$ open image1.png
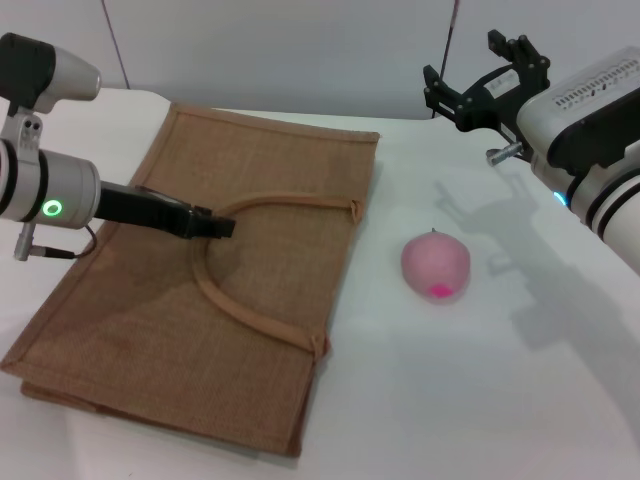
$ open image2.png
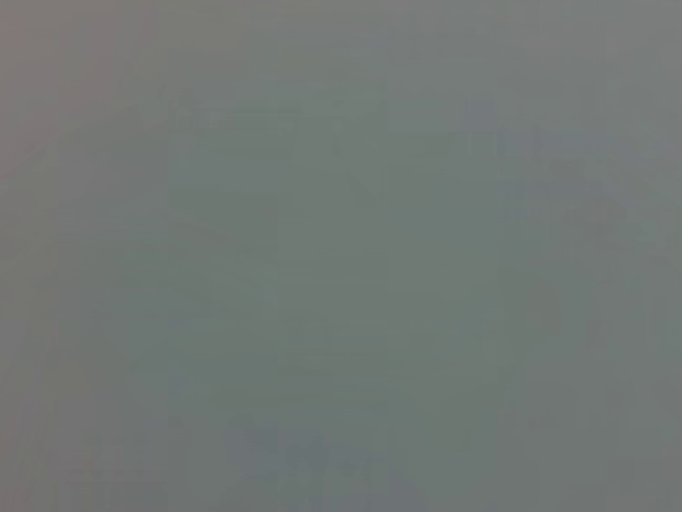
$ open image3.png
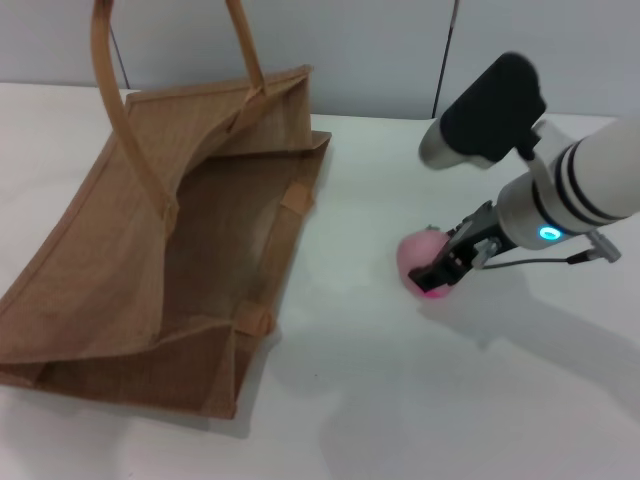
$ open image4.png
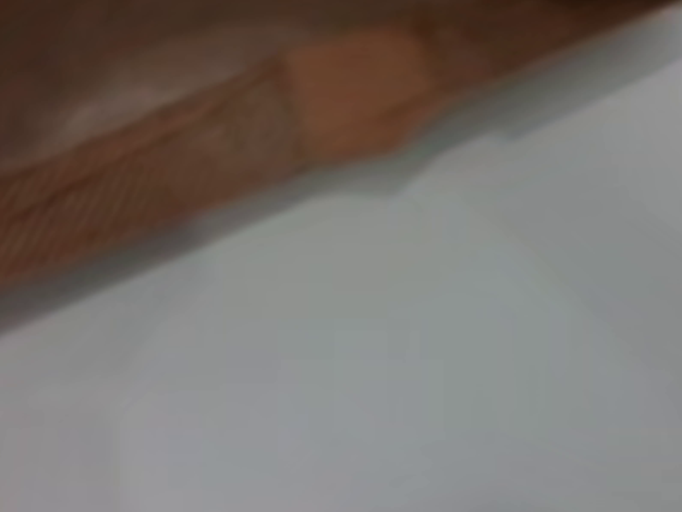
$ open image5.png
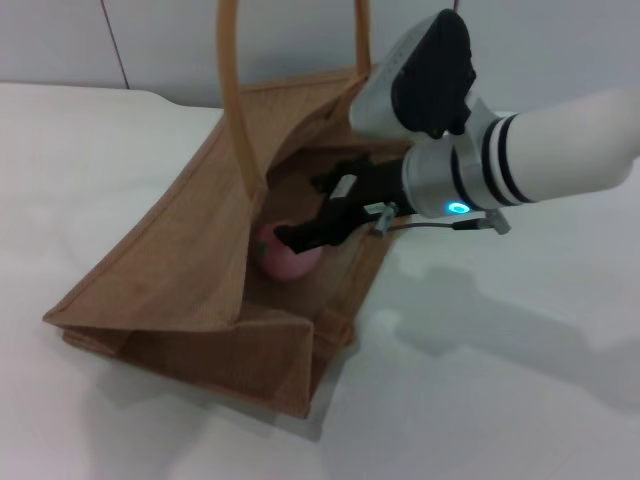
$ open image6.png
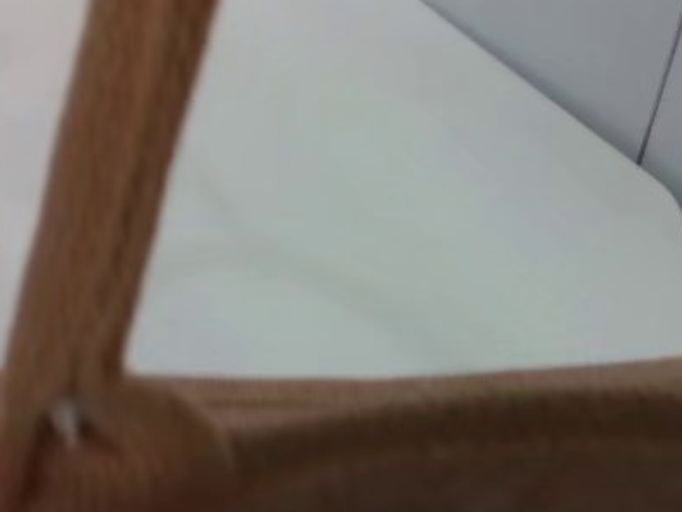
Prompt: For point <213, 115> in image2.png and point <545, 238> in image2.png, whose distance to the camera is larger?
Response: It would be point <213, 115> in image2.png.

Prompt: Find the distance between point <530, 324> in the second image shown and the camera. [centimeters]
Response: Roughly 31.9 centimeters from the viewpoint.

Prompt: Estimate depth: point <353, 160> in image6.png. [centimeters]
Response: 48.6 centimeters or so.

